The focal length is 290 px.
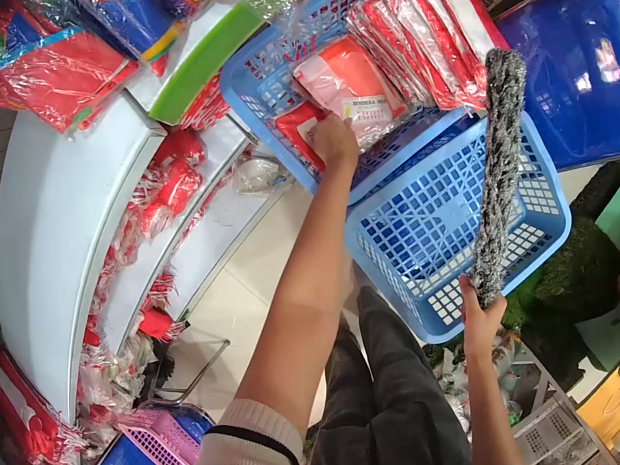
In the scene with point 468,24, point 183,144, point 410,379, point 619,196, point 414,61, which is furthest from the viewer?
point 619,196

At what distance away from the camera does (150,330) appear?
106.7cm

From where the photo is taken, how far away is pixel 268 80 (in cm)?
54.1

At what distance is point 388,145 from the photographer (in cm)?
52.8

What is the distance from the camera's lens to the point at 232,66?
0.398 meters

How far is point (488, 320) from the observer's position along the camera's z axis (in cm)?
32.1

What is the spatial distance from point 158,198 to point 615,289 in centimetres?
164.9

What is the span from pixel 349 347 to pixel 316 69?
0.869 m

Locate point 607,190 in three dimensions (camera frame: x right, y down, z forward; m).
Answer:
(1.353, -0.231, 0.818)

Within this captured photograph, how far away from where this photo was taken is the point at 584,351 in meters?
0.845

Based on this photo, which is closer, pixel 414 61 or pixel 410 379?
pixel 414 61

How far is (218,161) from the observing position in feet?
1.949

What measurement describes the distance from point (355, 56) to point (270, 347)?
0.507 meters

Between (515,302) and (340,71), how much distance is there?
1.132 m

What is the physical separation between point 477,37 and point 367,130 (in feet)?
0.863

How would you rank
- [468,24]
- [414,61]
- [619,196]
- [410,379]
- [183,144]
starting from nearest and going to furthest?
1. [468,24]
2. [414,61]
3. [183,144]
4. [410,379]
5. [619,196]

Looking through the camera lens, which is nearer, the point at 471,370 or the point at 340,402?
the point at 471,370

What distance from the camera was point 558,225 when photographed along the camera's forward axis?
0.453 m

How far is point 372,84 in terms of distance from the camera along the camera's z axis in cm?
50.1

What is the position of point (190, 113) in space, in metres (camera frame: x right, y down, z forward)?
(-0.221, -0.207, 0.459)

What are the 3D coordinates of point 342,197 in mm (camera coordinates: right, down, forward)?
(43, -47, 389)

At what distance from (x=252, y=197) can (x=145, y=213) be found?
427mm
